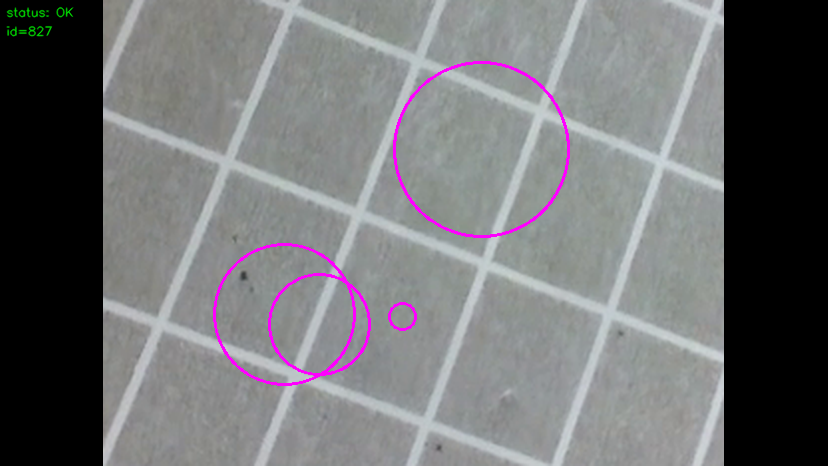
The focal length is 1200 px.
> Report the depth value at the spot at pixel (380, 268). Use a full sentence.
The photo places the spot at pixel (380, 268) at a depth of 332 mm.
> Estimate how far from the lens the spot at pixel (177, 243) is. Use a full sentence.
Looking through the camera, the spot at pixel (177, 243) is about 326 mm away.
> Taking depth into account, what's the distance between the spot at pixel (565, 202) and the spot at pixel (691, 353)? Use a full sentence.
The direct distance between the spot at pixel (565, 202) and the spot at pixel (691, 353) works out to 56 mm.
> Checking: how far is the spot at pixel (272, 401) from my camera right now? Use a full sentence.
The spot at pixel (272, 401) appears at a camera distance of 323 mm.
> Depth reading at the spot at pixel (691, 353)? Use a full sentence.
Seen from the camera, the spot at pixel (691, 353) lies at a depth of 340 mm.
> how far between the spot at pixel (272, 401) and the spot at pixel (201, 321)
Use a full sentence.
Measured point to point, the spot at pixel (272, 401) and the spot at pixel (201, 321) are 29 mm apart.
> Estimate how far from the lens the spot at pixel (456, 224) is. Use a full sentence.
The depth of the spot at pixel (456, 224) is 337 mm.
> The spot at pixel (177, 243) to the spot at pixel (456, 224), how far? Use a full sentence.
A string stretched from the spot at pixel (177, 243) to the spot at pixel (456, 224) would measure 76 mm.
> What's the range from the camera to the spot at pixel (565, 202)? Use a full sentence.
The camera is separated from the spot at pixel (565, 202) by 342 mm.
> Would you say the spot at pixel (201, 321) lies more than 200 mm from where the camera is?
yes
